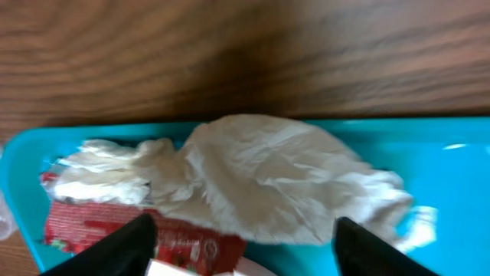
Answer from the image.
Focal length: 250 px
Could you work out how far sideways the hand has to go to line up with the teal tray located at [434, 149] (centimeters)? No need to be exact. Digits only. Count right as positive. 9
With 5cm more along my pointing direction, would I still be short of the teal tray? No.
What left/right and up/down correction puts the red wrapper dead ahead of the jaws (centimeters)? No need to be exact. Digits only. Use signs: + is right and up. -2, -3
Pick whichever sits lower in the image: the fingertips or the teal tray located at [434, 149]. The fingertips.
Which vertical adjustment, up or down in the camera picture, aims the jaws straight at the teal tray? up
